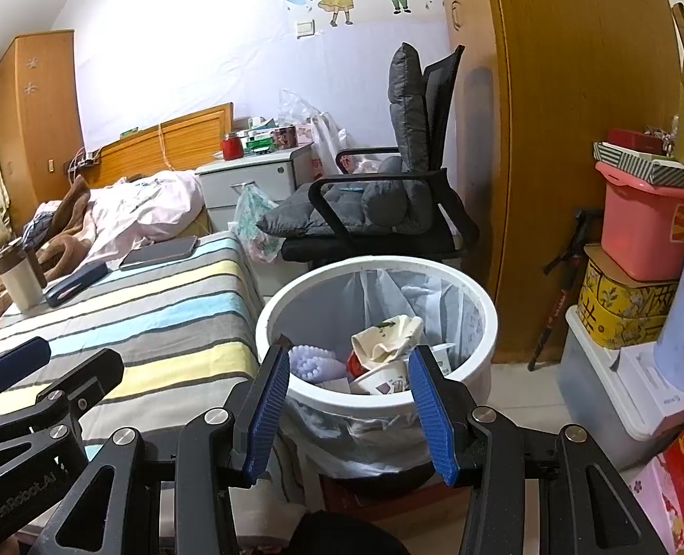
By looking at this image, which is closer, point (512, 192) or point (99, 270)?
point (99, 270)

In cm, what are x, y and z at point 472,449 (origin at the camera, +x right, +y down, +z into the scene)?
(3.3, 4.4, 6.8)

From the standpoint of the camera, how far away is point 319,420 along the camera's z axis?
9.99 inches

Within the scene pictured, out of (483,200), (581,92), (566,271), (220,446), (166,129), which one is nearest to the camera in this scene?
(220,446)

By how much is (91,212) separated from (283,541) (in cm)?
169.2

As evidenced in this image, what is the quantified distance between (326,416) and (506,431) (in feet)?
0.640

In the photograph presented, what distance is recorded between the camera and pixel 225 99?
1377 mm

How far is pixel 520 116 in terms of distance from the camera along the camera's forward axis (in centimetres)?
52.1

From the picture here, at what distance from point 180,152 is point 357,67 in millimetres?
977

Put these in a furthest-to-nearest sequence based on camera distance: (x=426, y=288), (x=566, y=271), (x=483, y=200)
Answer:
(x=483, y=200), (x=566, y=271), (x=426, y=288)

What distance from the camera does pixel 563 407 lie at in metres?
0.664

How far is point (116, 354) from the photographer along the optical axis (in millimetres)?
122

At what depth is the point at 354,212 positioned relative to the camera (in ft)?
2.545

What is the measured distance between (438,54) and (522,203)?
3.096 ft

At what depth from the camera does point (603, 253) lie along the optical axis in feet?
1.791

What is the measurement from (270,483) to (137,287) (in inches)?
15.45

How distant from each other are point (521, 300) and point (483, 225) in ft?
0.730

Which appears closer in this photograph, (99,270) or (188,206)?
(99,270)

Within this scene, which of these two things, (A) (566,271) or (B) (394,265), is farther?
(A) (566,271)

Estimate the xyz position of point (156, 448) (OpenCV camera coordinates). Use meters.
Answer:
(-0.049, 0.045, 0.066)

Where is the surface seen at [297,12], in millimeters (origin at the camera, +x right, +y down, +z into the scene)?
(-209, -1233, 1109)

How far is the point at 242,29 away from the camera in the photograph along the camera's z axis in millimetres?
1186

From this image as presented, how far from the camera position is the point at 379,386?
0.321 meters
